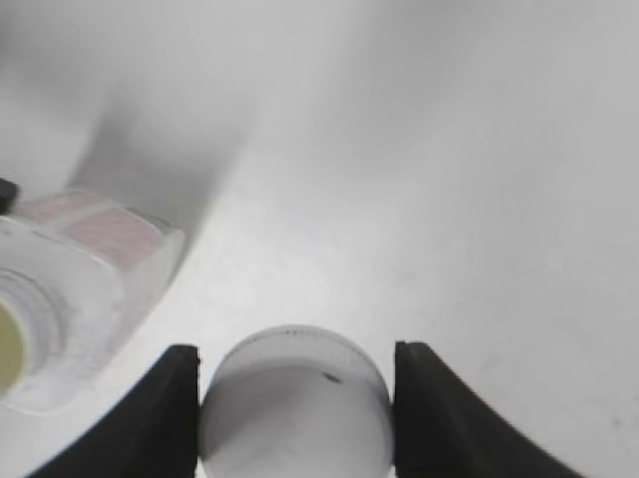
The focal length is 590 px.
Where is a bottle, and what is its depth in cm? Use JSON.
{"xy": [34, 293], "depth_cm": 16.3}
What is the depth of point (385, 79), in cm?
24.4
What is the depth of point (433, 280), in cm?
26.2
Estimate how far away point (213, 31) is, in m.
0.24
